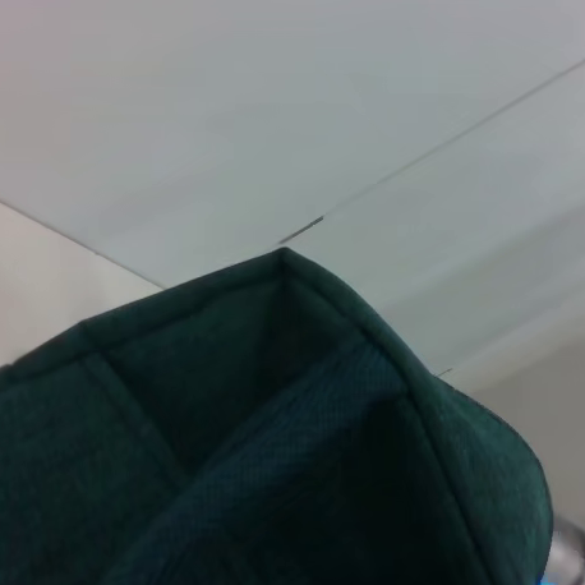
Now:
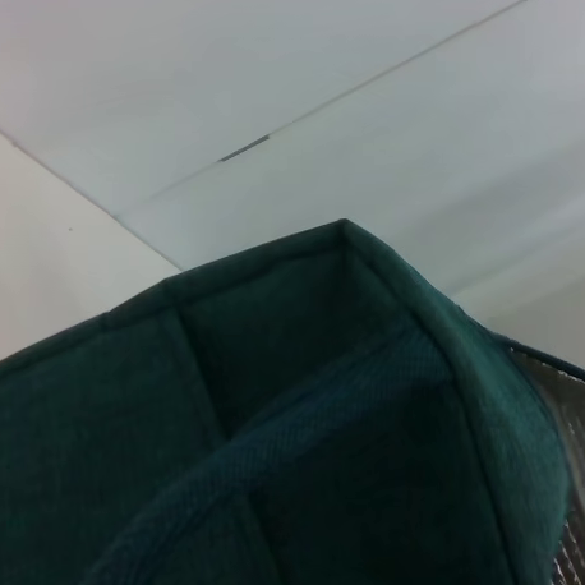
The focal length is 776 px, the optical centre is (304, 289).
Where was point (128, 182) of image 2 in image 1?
[195, 271]
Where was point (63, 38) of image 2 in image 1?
[132, 172]
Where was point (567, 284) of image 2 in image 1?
out of view
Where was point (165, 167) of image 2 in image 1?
[226, 256]
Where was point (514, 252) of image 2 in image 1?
[575, 288]
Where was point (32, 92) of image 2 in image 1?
[109, 214]
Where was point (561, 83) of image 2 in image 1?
out of view
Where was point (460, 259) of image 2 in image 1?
[519, 300]
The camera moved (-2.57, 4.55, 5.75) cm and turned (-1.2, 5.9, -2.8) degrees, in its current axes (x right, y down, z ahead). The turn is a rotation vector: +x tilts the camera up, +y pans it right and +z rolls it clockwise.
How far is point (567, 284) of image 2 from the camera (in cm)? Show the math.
Match in image 1: out of view, so can't triangulate
Depth by eye ≈ 153.0 cm
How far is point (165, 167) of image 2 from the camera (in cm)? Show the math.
Match in image 1: (226, 256)
Lens distortion: small
With the camera's turn undone = (226, 256) rotated by (1.2, -5.9, 2.8) degrees = (146, 233)
Disparity in y = 233 − 167 = 66 px
Pixels from centre = 233 − 289 = -56 px
Depth = (focal length × move down − pixels from centre × move ahead) / disparity = (776 × 4.55 − (-56) × 5.75) / 66 = (3530.8 − (-322)) / 66 = 3852.8 / 66 = 58.4 cm
